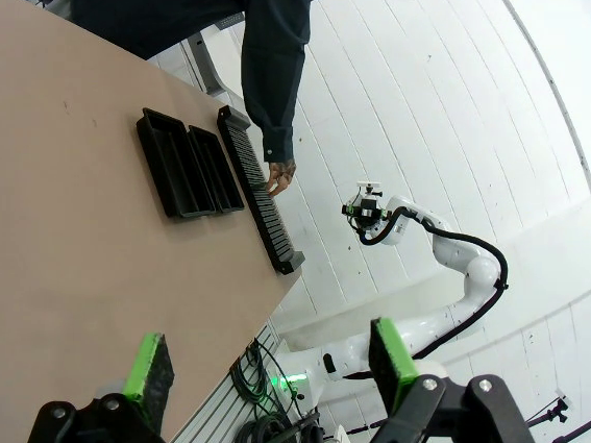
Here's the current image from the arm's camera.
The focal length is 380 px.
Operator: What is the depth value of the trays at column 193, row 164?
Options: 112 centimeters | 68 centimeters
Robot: 68 centimeters
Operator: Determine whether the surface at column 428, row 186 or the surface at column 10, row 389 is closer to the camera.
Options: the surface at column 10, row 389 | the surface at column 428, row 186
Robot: the surface at column 10, row 389
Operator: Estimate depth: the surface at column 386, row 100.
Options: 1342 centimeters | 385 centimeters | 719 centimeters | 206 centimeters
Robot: 206 centimeters
